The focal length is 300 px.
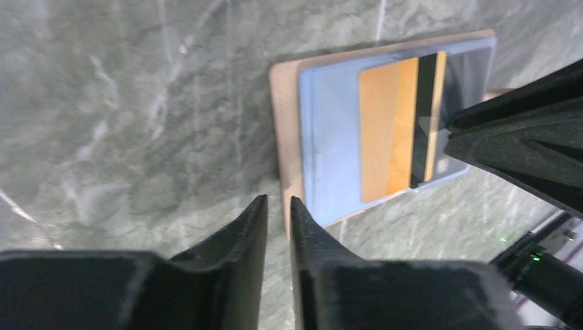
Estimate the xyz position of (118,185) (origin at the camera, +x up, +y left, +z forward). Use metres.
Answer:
(-0.008, 0.075, 0.128)

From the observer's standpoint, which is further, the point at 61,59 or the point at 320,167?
the point at 320,167

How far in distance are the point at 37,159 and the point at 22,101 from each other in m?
0.022

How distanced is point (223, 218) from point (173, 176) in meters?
0.037

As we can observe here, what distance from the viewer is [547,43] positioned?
226mm

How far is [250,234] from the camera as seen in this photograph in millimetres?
93

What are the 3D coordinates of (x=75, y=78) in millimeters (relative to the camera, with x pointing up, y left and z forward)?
(32, 78, 106)

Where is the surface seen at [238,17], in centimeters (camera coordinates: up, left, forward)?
(6.2, 2.2, 12.2)

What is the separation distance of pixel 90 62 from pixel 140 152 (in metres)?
0.039

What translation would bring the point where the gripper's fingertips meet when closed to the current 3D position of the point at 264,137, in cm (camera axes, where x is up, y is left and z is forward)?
(3.2, 0.7, 0.1)

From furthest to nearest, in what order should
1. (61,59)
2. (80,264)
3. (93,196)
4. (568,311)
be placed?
(568,311) → (93,196) → (61,59) → (80,264)

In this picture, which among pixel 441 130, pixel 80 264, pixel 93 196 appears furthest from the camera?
pixel 441 130

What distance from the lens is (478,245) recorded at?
31.7 centimetres

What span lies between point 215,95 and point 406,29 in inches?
4.37

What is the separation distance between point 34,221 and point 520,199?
40.6 cm

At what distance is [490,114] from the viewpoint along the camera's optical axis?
0.563ft

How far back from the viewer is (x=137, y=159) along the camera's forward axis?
0.127m

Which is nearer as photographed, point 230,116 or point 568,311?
point 230,116

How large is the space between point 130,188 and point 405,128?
0.493 ft

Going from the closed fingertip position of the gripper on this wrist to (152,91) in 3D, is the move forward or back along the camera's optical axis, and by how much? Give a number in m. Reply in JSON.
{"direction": "back", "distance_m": 0.030}

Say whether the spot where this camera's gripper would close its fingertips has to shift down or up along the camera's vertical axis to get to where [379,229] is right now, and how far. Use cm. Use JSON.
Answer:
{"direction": "down", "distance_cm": 3.0}

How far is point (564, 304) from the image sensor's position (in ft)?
1.089

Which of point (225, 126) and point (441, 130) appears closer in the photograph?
point (225, 126)

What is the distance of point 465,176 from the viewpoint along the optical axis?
250 mm

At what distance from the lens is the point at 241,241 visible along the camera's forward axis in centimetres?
8.8

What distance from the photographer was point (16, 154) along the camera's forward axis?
0.353ft

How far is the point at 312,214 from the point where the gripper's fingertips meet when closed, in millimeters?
34
